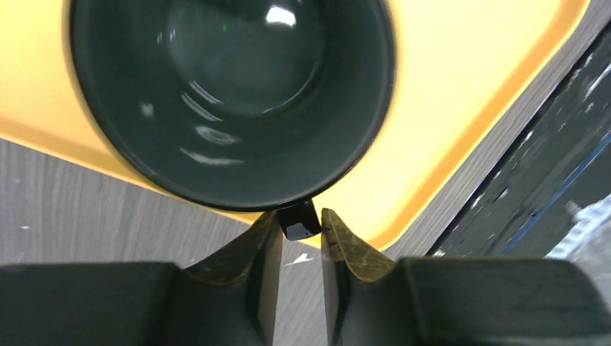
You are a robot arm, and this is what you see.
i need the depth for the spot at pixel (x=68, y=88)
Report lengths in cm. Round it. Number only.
16

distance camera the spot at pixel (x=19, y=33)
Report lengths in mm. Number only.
149

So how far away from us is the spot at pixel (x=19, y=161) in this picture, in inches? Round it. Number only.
7

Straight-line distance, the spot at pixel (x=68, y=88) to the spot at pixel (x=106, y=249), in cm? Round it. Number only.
11

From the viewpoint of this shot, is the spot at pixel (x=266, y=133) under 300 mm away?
Yes

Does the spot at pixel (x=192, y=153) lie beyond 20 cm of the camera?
No

